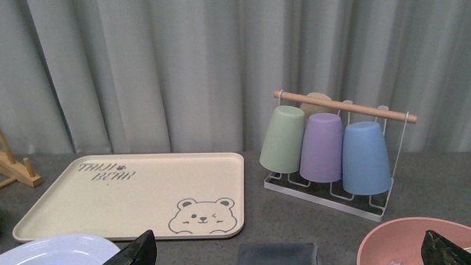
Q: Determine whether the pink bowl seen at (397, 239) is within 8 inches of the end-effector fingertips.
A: No
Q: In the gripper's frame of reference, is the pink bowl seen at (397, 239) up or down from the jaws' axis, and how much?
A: 8.8 inches down
